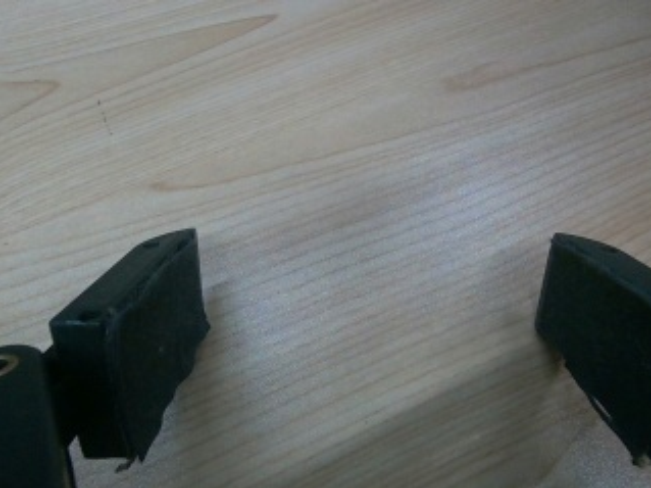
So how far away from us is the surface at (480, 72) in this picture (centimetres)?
I'd estimate 16.0 cm.
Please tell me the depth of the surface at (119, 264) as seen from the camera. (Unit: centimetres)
8.1 cm or so.
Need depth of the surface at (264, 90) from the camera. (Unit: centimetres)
15.3 cm, roughly.
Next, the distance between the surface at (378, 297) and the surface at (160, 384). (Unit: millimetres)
Straight line: 68 mm.
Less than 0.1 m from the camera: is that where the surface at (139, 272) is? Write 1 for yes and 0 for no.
1
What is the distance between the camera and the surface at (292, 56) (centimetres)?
I'd estimate 16.0 cm.
